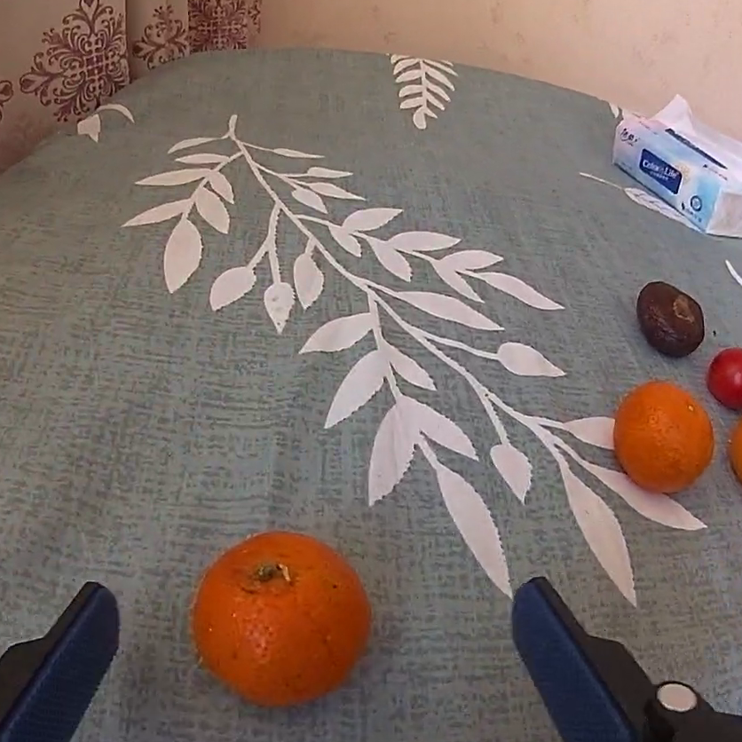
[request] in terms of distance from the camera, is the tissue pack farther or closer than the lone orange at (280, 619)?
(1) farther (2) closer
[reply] (1) farther
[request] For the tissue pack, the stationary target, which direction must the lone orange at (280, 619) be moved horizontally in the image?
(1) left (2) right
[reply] (2) right
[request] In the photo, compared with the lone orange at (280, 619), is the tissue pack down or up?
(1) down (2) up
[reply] (2) up
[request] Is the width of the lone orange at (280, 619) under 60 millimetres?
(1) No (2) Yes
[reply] (2) Yes
